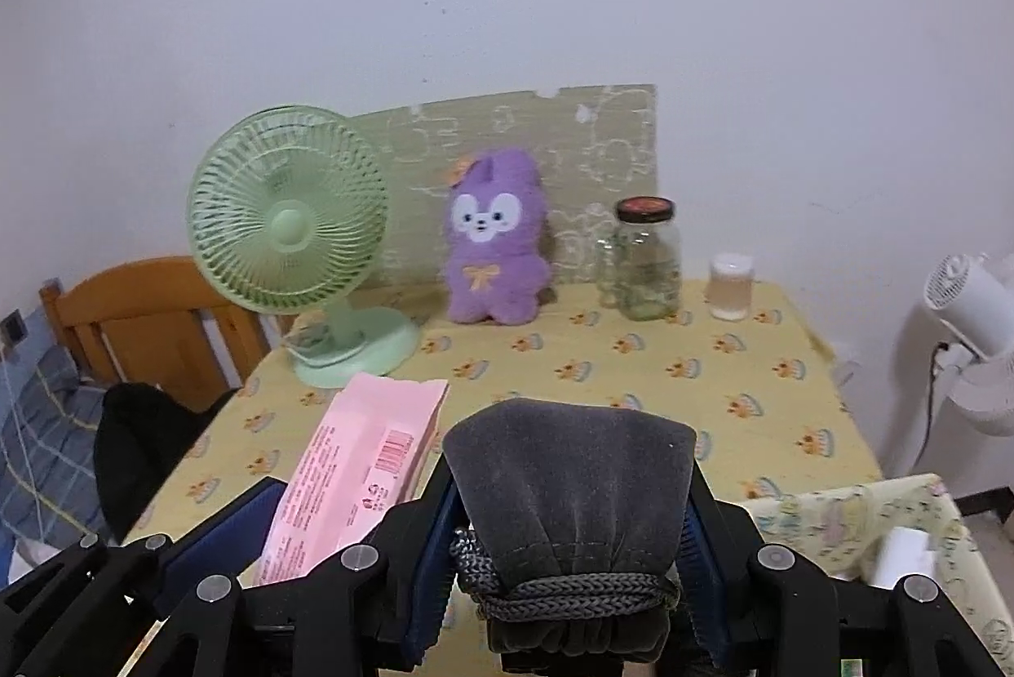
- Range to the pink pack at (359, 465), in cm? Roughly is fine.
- about 13 cm
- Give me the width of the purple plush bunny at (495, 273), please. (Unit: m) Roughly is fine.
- about 0.12 m
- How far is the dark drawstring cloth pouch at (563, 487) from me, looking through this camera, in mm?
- about 93 mm
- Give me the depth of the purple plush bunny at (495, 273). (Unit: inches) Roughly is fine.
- about 24 in
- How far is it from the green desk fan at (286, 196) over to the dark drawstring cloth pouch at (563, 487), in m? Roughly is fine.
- about 0.43 m
